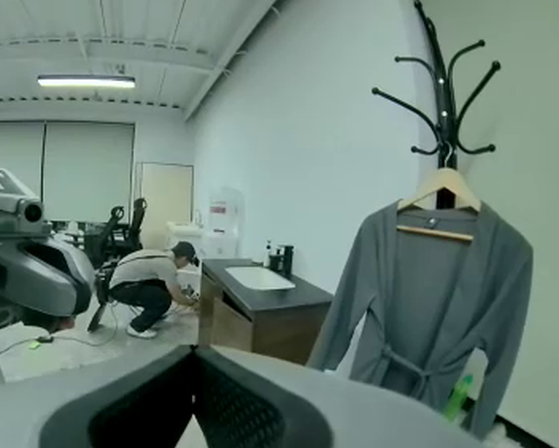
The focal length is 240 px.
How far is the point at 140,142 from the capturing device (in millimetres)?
3733

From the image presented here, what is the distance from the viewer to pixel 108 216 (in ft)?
12.061

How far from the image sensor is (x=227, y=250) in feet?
7.113

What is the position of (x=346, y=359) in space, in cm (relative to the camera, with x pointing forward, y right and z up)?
(107.6, 34.1, -61.7)

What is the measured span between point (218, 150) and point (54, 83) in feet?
7.177

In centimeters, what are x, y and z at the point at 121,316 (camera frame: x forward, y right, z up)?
(179.1, -139.8, -89.3)

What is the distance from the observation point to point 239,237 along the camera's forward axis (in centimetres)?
220.6

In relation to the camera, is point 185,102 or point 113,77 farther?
point 185,102

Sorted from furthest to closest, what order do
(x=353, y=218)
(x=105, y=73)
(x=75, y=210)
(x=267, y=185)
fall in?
(x=75, y=210) → (x=105, y=73) → (x=267, y=185) → (x=353, y=218)

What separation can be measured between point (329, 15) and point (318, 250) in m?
1.354

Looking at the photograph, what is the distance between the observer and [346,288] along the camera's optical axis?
2.386ft

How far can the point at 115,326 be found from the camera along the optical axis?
1625 millimetres

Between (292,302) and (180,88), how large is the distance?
3.615m

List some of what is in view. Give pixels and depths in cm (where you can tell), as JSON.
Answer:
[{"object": "robe", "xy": [431, 294]}, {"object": "crouching person", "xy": [145, 277], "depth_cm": 155.8}]

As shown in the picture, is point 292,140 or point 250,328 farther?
point 292,140

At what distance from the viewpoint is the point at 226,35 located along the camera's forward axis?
81.74 inches

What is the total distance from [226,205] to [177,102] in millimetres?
2924

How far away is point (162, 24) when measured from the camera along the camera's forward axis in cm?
173.1
